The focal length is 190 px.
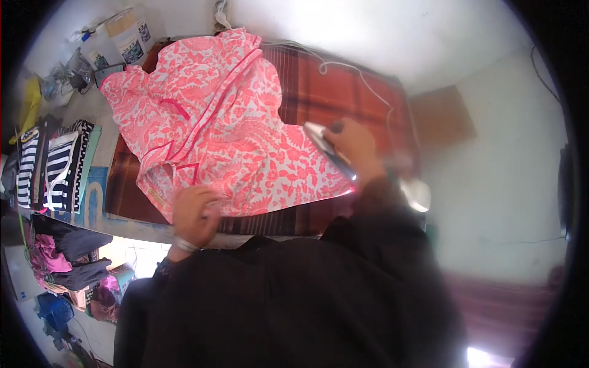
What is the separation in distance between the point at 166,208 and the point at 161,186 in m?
0.053

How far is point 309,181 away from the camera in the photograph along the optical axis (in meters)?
0.472

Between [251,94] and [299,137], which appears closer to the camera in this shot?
[251,94]

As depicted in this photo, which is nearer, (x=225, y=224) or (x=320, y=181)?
(x=225, y=224)

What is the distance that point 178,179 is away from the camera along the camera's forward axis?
0.356 m

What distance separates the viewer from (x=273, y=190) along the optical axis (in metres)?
0.450

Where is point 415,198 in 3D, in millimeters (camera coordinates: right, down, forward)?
(417, 19, 493)

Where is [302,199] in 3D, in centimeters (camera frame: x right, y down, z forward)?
(4.5, 1.9, 46.3)

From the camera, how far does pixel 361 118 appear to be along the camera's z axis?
547 millimetres

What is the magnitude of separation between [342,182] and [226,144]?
1.042 feet

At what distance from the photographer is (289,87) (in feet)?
1.617

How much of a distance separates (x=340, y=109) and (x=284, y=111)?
184 millimetres

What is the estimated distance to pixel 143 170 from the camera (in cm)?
33.7

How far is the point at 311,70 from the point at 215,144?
0.390m

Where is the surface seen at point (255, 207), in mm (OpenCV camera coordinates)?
(-65, 34, 430)

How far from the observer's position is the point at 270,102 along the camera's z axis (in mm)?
433

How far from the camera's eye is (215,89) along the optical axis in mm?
386

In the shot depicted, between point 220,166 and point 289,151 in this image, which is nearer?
point 220,166

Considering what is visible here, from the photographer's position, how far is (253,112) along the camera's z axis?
1.354 feet

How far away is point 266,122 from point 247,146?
8.0 cm

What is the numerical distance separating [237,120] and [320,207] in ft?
0.968
